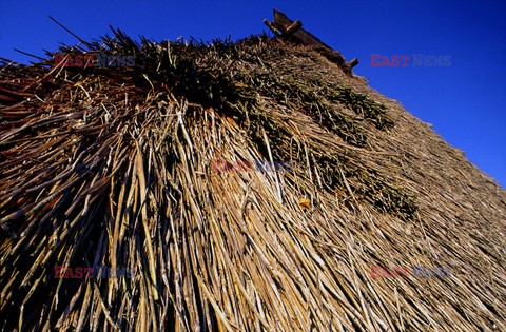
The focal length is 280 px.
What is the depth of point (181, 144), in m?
1.511
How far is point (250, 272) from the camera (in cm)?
125.8
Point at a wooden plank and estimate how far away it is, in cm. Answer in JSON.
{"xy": [298, 33], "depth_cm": 485.2}
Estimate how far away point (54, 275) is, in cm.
107.0
